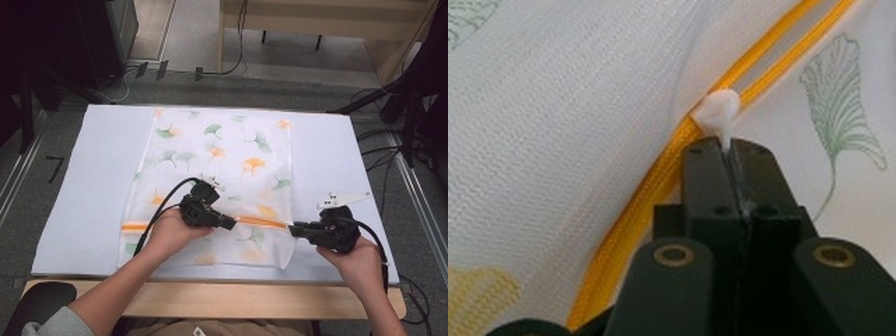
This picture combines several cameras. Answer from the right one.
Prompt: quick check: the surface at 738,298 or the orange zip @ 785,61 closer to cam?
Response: I'd say the surface at 738,298.

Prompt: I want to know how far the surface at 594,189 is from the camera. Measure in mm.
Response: 103 millimeters, roughly.

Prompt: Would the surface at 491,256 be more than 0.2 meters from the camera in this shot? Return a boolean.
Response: False

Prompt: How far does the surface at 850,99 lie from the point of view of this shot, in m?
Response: The depth is 0.172 meters.

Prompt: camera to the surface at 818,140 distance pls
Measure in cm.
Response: Estimated at 16.3 centimeters.

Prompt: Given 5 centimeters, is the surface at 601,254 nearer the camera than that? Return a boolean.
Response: False

